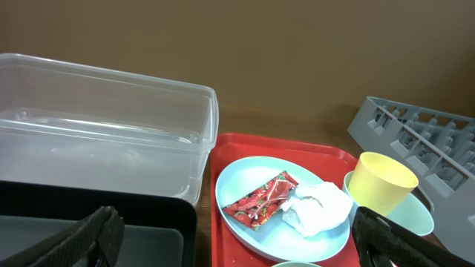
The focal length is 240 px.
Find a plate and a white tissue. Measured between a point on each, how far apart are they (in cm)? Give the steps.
Plate: pixel (276, 241), depth ≈ 29.1 cm
White tissue: pixel (315, 211), depth ≈ 30.5 cm
Gap in the image plane ≈ 6.1 cm
Depth gap = 30.5 − 29.1 = 1.4 cm
Total distance = √(gap in the image plane² + depth gap²) = √(6.1² + 1.4²) = 6.3 cm
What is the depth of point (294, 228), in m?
0.31
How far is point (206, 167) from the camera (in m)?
0.39
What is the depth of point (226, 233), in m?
0.29
